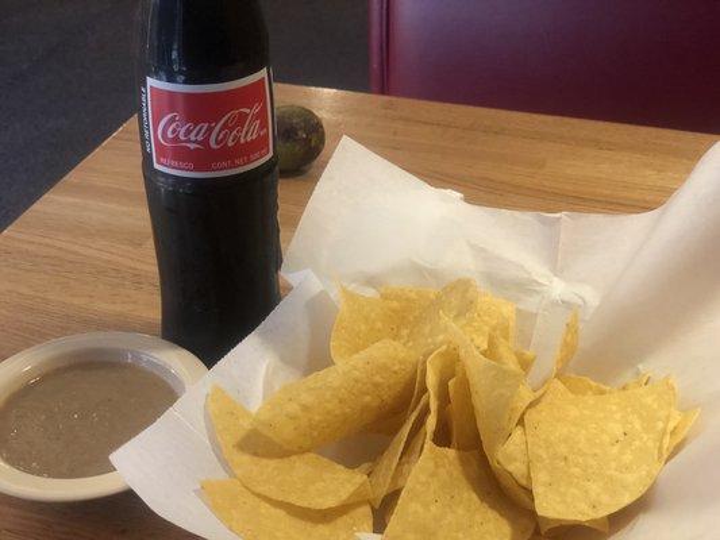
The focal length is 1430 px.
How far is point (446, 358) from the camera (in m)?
0.638
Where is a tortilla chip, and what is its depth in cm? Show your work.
Position in the image: (496, 408)
Edges: (455, 327), (520, 505)
Size in pixels = √((520 − 455)² + (505 − 327)²) = 189 px
Physical size ≈ 8.1 cm
Distance = focal length × physical size / size in pixels = 1430 × 8.1 / 189 = 61.3 cm
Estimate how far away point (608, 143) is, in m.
0.970
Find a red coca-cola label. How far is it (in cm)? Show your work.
Position in the image: (210, 126)
Edges: (149, 130), (272, 120)
Size in pixels = √((272 − 149)² + (130 − 120)²) = 123 px
Physical size ≈ 5.8 cm
Distance = focal length × physical size / size in pixels = 1430 × 5.8 / 123 = 67.4 cm
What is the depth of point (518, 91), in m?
1.177
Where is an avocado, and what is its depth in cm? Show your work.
Position in the image: (297, 137)
Edges: (296, 170), (299, 105)
Size in pixels = √((299 − 296)² + (170 − 105)²) = 65 px
Physical size ≈ 4.1 cm
Distance = focal length × physical size / size in pixels = 1430 × 4.1 / 65 = 90.2 cm
